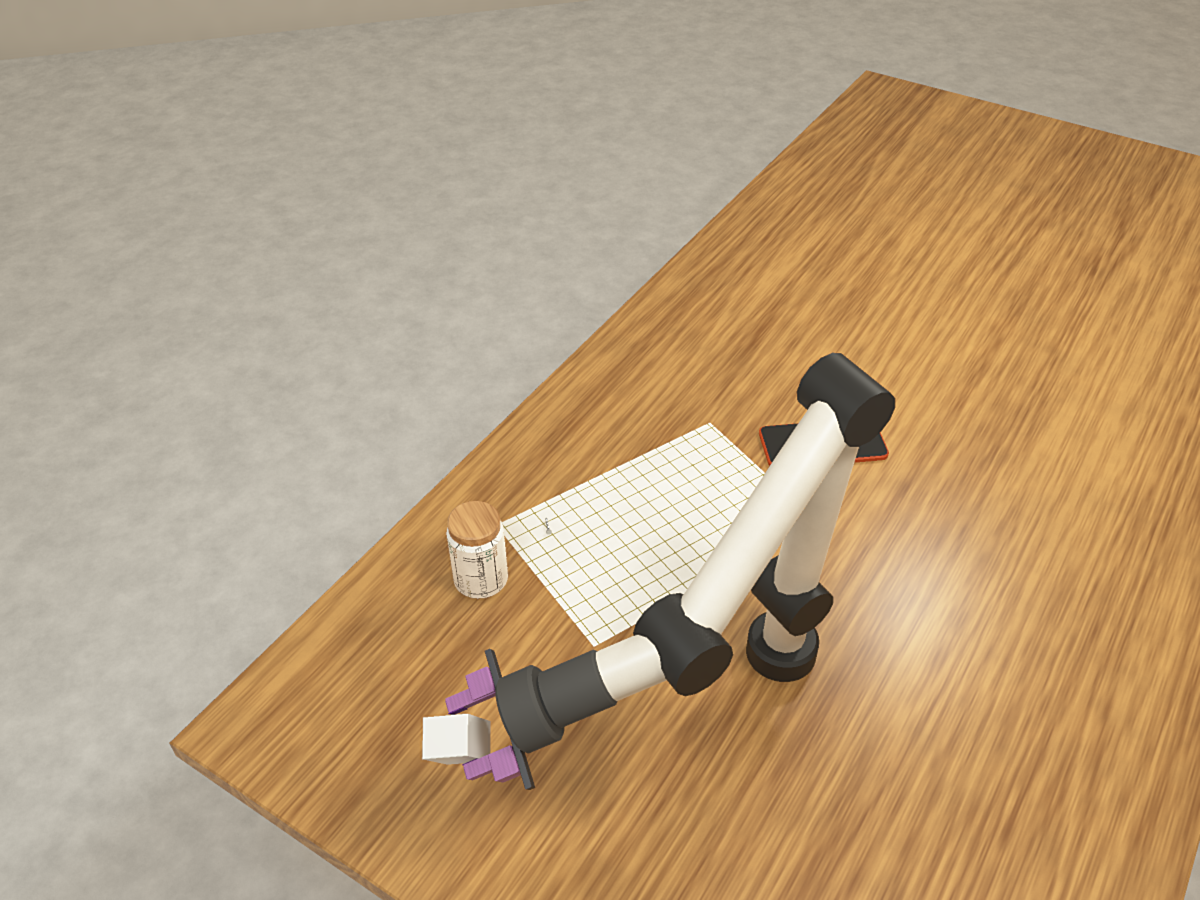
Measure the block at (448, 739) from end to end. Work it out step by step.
True span ≈ 5.9 cm
Edge pixels: (423, 739), (490, 739)
Span in the image = 490 − 423 = 67 px
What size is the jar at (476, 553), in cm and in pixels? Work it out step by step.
True span ≈ 11.4 cm
Edge pixels: (472, 501), (481, 597)
Span in the image = √((481 − 472)² + (597 − 501)²) = 96 px
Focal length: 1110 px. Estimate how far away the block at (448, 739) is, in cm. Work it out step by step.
Depth = focal length × true span ÷ span in the image = 1110 × 5.9 ÷ 67 = 97.7 cm
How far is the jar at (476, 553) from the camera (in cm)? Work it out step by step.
Depth = focal length × true span ÷ span in the image = 1110 × 11.4 ÷ 96 = 131.8 cm
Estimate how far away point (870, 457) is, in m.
1.428
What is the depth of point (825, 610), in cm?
113.7
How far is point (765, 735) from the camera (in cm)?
114.6
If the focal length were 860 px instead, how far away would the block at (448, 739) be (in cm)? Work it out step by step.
Depth = focal length × true span ÷ span in the image = 860 × 5.9 ÷ 67 = 75.7 cm
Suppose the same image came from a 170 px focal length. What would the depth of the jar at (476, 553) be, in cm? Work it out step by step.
Depth = focal length × true span ÷ span in the image = 170 × 11.4 ÷ 96 = 20.2 cm
